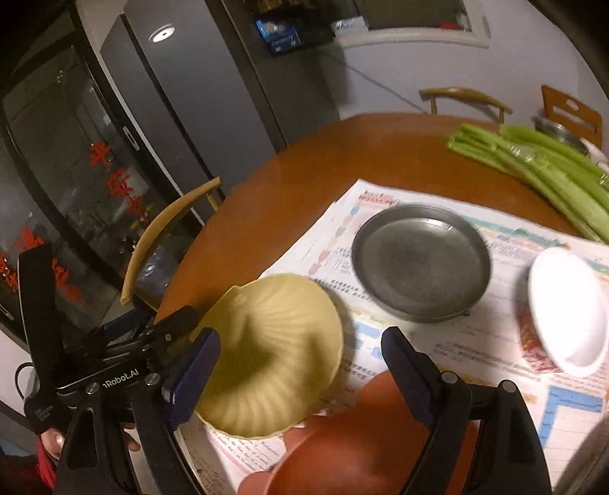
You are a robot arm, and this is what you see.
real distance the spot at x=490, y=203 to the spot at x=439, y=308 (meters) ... 0.18
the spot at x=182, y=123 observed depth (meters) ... 0.85
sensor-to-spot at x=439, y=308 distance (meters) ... 0.17
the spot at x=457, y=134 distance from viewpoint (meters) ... 0.30
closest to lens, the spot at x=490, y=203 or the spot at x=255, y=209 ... spot at x=490, y=203
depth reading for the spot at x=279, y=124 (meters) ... 0.79
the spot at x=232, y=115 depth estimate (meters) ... 0.73
